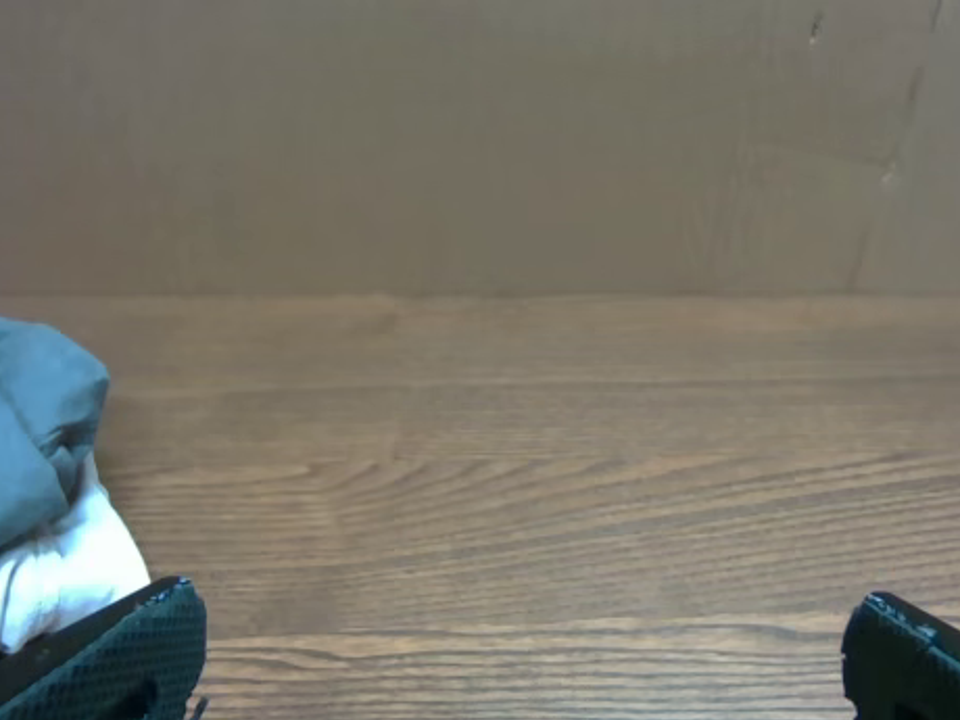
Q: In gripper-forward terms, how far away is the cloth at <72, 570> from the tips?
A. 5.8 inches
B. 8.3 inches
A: A. 5.8 inches
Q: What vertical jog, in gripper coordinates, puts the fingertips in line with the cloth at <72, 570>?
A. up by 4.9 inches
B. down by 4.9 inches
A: B. down by 4.9 inches
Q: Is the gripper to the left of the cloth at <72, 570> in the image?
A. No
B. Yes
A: A. No
